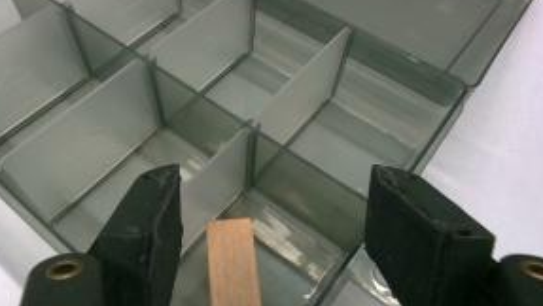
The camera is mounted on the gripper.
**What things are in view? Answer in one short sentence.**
A grey see-through box with dividers, a piece that looks like light brown wood, and two black gripper fingers are in view.

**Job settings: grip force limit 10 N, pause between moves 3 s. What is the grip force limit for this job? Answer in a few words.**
10 N

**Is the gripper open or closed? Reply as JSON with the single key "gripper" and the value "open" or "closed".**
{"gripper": "open"}

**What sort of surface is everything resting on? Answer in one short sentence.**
Things are resting on a plain white surface.

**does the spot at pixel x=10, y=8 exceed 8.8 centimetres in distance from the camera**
yep

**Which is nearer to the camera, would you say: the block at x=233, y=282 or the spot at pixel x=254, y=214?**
the block at x=233, y=282

